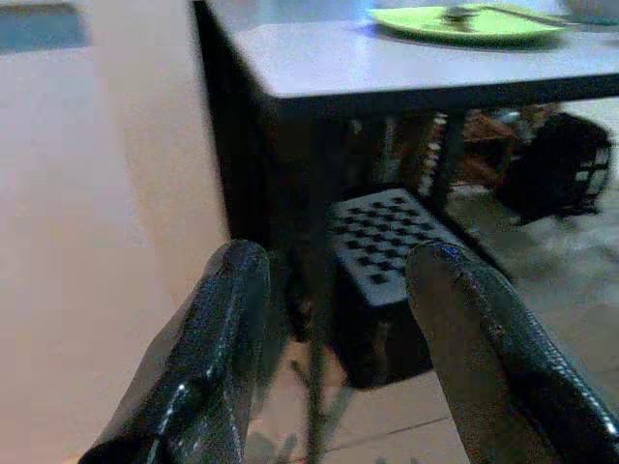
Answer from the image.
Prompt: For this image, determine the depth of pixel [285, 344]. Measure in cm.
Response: The depth is 95.9 centimeters.

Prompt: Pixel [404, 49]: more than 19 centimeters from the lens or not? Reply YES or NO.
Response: YES

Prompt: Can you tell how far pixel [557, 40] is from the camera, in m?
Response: Roughly 0.427 meters from the viewpoint.

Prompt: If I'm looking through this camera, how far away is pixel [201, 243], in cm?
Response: 51.5 centimeters or so.

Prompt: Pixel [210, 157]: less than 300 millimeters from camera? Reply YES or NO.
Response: NO

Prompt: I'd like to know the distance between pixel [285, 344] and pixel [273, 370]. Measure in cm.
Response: Looks like 7.4 centimeters.

